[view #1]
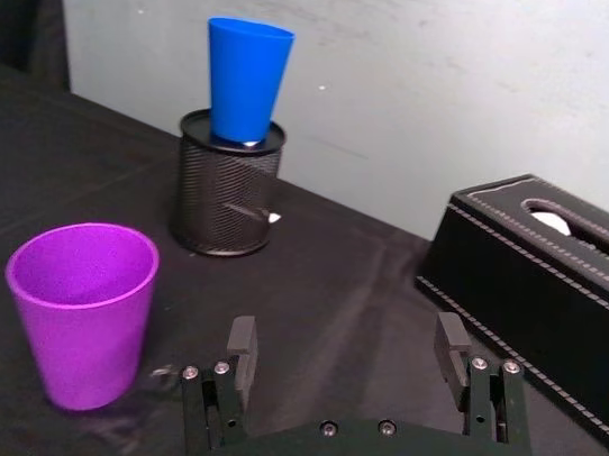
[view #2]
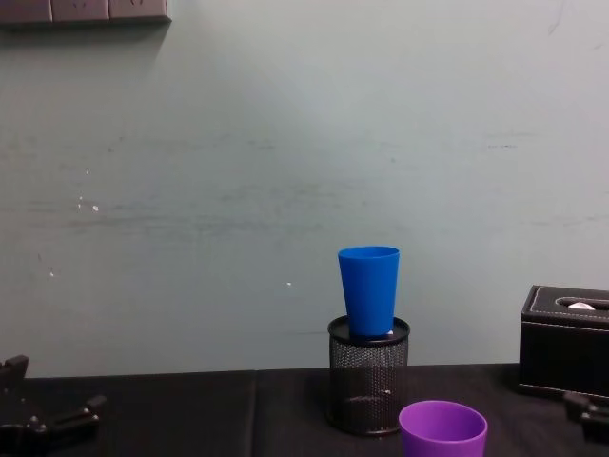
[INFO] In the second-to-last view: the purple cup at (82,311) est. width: 0.057 m
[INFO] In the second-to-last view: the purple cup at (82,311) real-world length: 0.093 m
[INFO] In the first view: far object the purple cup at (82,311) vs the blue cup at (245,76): The blue cup
